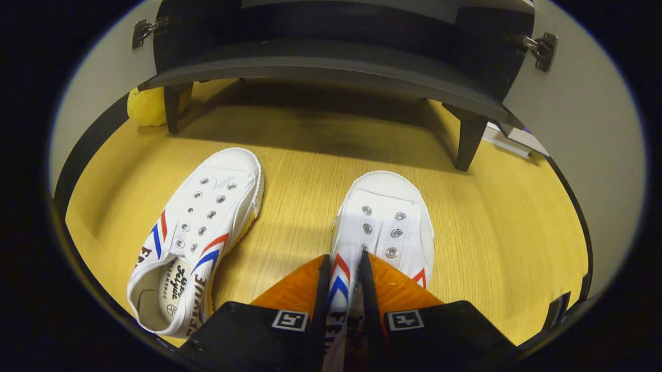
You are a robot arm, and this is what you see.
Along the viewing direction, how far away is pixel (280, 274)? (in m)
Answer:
0.146 m
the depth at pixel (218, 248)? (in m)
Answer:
0.119 m
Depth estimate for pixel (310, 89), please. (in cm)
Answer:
33.9 cm
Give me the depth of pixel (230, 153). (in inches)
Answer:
7.2 in
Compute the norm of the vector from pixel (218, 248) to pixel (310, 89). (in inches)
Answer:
13.4 in
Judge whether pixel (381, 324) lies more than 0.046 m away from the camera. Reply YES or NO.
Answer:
YES
